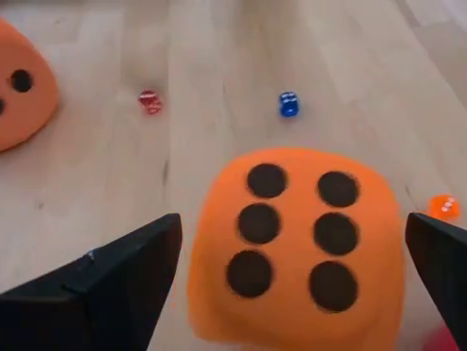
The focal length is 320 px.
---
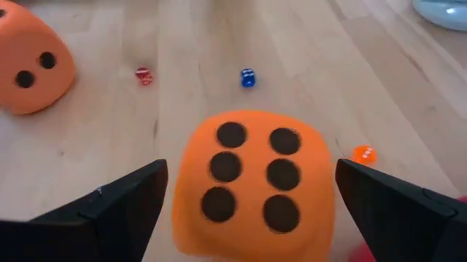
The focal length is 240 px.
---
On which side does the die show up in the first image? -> left
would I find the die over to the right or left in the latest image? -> left
